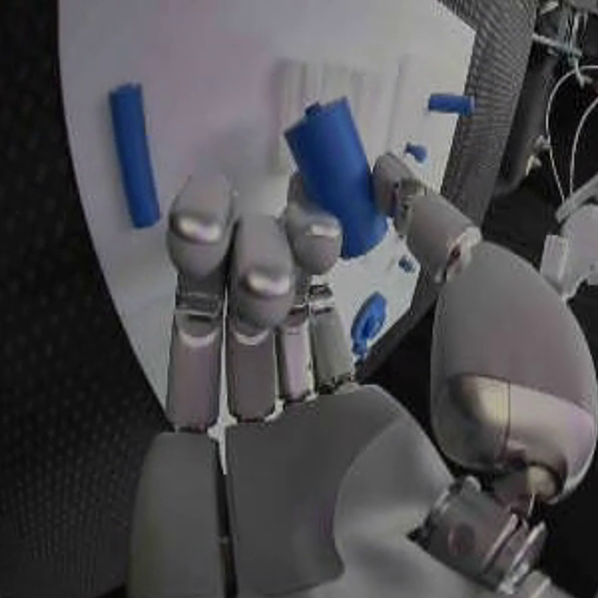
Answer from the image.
Which is nearest the camera out of the blue peg at x=132, y=152 and the spot at x=264, y=130? The blue peg at x=132, y=152
In this picture, how far from the camera is the spot at x=435, y=100? 20.4 centimetres
From the camera's point of view, is the spot at x=385, y=339 more than 110 centimetres away? No
